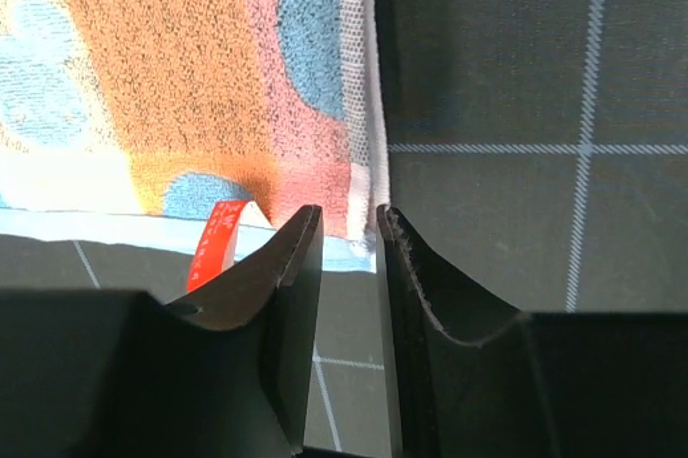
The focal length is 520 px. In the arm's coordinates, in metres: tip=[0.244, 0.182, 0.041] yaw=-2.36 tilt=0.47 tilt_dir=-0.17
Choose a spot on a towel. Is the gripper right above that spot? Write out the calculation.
Towel: pixel (152, 33)
Where the gripper would land: (369, 181)
Gap right in the image ≈ -0.072 m
Gap up in the image ≈ 0.043 m
Image right, in the arm's axes = (cos(yaw), sin(yaw)) = (cos(-2.36), sin(-2.36)) = (-0.710, -0.704)
Image up, in the arm's axes = (-sin(yaw), cos(yaw)) = (0.704, -0.710)
Move = gap right × image right + gap up × image up = -0.072 × (-0.710, -0.704) + 0.043 × (0.704, -0.710) = (0.081, 0.020) m
Target = tip + move = (0.244, 0.182) + (0.081, 0.020) = (0.325, 0.202) m
Length of the move = √(0.081² + 0.020²) = 0.083 m
Lined up (within 0.02 m)? 0.083 ≥ 0.02, so no
